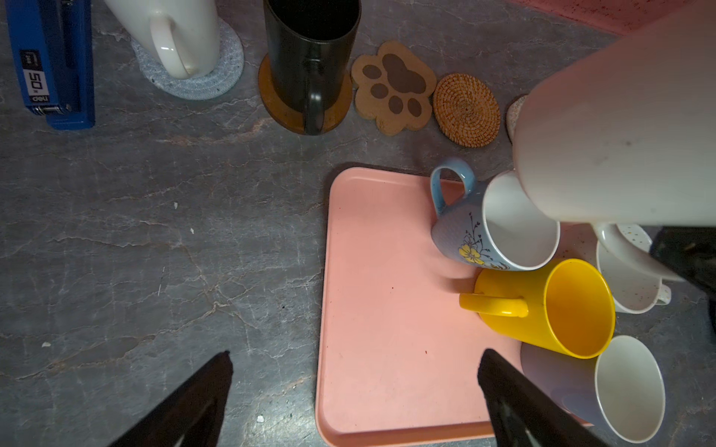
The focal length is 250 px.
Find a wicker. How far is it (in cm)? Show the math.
Position in the image: (466, 110)
Opposite edges: (454, 72), (478, 147)
Size in pixels = √((478 - 454)² + (147 - 72)²) = 79 px
Physical size ≈ 10.8 cm
Depth = focal length × physical size / size in pixels = 250 × 10.8 / 79 = 34.2 cm
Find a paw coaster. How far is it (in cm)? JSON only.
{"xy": [395, 86], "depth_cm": 33.1}
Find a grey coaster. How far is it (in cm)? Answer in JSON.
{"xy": [200, 89], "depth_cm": 27.2}
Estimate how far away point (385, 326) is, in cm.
27.9
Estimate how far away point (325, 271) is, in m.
0.266
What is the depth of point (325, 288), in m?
0.262
